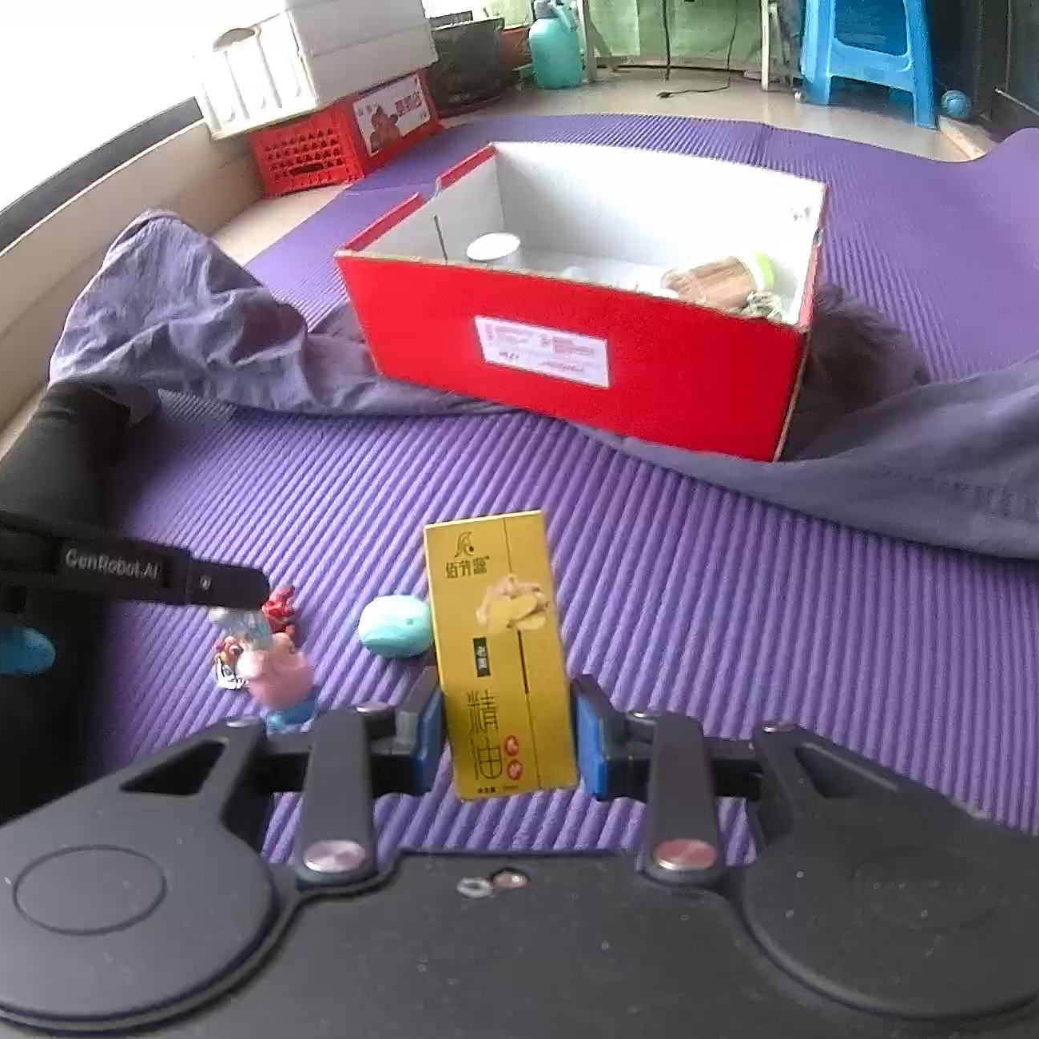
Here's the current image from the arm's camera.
* **the upright yellow carton real width (inches):** 1
* **distance from camera to the red box (inches):** 12
* **the upright yellow carton distance from viewpoint (inches):** 5
